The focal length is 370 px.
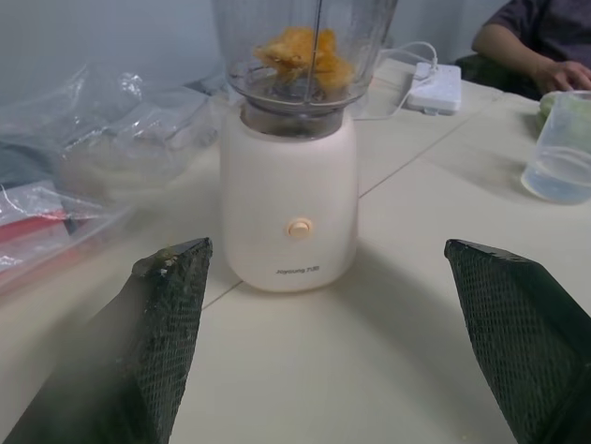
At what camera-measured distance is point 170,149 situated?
475 millimetres

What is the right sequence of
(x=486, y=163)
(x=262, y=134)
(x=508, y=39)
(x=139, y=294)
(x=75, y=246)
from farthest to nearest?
(x=508, y=39) → (x=486, y=163) → (x=75, y=246) → (x=262, y=134) → (x=139, y=294)

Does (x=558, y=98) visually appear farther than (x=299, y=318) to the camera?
Yes

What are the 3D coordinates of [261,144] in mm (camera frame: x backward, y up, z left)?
(-267, 56, 24)

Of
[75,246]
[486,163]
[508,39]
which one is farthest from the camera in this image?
[508,39]

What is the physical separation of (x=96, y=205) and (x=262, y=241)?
0.22 m

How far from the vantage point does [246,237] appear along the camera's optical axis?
1.008 feet

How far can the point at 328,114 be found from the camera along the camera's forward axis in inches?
10.26

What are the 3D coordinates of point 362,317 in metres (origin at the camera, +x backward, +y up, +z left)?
(-0.319, -0.082, -0.058)

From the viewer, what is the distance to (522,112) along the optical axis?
0.64 metres

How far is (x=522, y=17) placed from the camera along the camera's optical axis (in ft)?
3.02

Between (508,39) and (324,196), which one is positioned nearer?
(324,196)

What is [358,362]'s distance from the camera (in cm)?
28.7

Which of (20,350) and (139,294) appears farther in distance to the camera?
(20,350)

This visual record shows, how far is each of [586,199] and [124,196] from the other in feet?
1.85

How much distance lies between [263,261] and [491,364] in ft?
0.81

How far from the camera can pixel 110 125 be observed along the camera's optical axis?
460 millimetres

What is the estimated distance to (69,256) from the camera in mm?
358

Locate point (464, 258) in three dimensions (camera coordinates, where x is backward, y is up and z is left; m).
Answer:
(-0.094, -0.009, -0.043)

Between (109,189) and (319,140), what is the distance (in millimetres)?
298

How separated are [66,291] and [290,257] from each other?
21.5 cm

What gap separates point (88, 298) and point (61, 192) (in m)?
0.13

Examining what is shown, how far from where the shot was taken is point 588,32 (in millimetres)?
837
